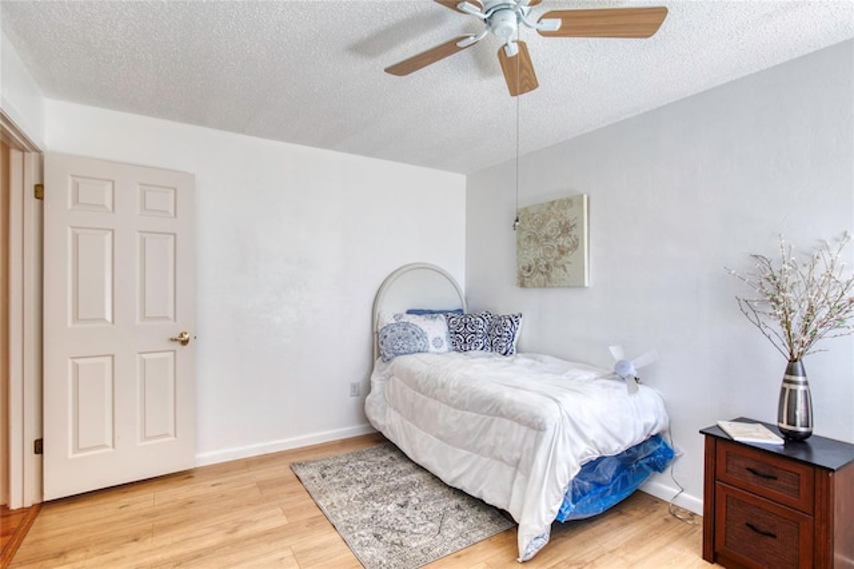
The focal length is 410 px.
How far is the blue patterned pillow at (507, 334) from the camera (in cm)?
333.8
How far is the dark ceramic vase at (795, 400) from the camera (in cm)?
177.4
